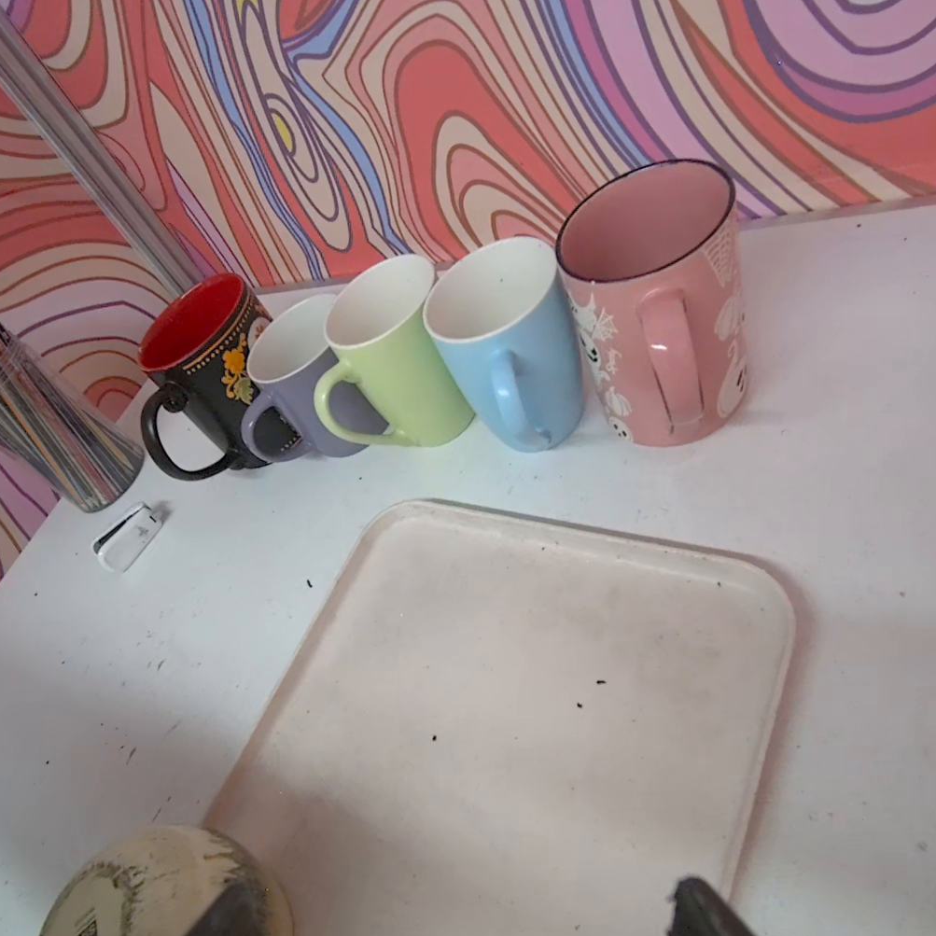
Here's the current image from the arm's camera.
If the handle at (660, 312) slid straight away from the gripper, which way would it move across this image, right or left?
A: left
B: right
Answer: B: right
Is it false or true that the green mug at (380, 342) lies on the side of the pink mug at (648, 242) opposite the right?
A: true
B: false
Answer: A: true
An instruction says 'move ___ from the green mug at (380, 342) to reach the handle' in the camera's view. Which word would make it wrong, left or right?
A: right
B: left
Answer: B: left
